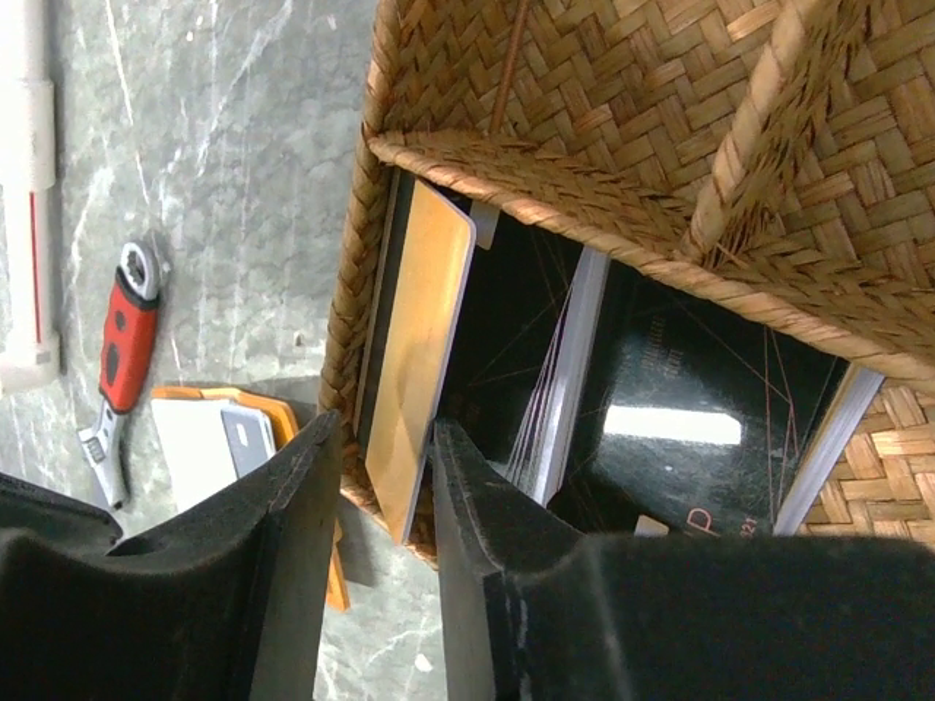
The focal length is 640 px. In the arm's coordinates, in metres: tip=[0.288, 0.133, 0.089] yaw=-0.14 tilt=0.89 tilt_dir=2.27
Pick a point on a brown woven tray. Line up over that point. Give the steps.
Brown woven tray: at (846, 127)
Where the gripper would land: (462, 391)
Error right in the picture ~ 0.068 m
Error up in the picture ~ 0.067 m
Picture right, in the arm's axes = (cos(yaw), sin(yaw)) = (cos(-0.14), sin(-0.14)) = (0.990, -0.140)
Picture up, in the arm's axes = (-sin(yaw), cos(yaw)) = (0.140, 0.990)
Move = error right * picture right + error up * picture up = 0.068 * (0.990, -0.140) + 0.067 * (0.140, 0.990) = (0.077, 0.057) m
Goal = tip + move = (0.288, 0.133) + (0.077, 0.057) = (0.365, 0.190) m
Length of the move = sqrt(0.077**2 + 0.057**2) = 0.096 m
Lined up to begin with (within 0.02 m)? 0.096 >= 0.02, so no
